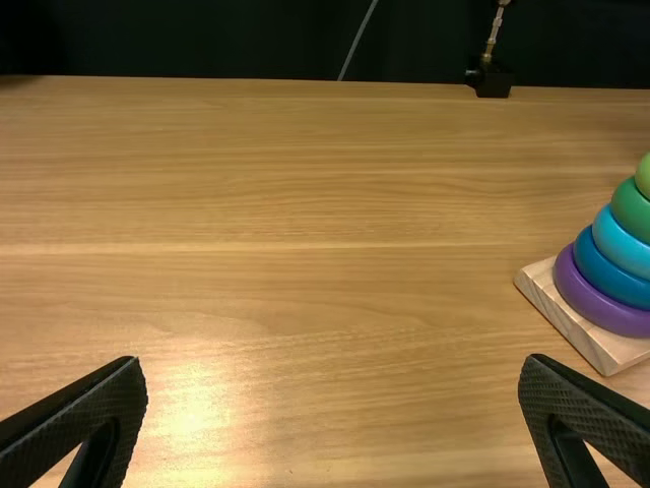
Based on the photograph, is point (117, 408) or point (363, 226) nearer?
point (117, 408)

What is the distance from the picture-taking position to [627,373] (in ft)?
0.789

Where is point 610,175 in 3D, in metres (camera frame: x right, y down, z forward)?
(0.300, -0.071, 0.417)

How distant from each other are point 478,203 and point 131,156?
0.345 meters

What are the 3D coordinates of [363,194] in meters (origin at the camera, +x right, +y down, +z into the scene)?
(0.032, -0.044, 0.369)

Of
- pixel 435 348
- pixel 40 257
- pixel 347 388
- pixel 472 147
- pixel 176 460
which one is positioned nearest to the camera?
pixel 176 460

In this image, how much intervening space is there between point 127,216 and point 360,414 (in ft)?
0.811

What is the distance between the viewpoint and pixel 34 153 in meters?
0.398

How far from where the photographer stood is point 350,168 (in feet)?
1.323

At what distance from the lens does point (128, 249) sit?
0.301 m

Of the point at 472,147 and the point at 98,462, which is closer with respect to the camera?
the point at 98,462

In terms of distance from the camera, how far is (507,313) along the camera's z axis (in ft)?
0.893

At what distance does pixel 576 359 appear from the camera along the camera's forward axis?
24.7 centimetres

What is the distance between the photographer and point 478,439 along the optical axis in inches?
8.17

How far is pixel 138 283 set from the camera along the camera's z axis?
277 millimetres

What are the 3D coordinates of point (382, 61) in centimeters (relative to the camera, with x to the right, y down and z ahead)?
(7.7, -26.0, 56.9)

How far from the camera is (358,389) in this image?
0.739 ft

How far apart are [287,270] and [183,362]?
3.76 inches

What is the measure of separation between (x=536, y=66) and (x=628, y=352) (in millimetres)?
507

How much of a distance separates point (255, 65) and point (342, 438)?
511 millimetres

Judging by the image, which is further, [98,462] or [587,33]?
[587,33]

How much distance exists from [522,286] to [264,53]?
0.457m

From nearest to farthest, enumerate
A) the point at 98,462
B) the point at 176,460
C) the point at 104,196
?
the point at 98,462
the point at 176,460
the point at 104,196
